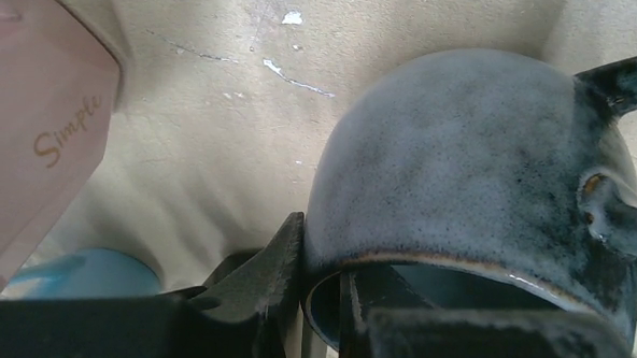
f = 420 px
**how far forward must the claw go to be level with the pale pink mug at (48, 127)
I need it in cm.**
0.8 centimeters

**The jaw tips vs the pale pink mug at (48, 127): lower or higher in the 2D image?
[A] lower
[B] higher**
[A]

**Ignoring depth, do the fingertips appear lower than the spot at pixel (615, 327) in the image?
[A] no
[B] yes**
[A]

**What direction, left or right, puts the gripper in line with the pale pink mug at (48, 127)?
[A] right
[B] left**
[B]

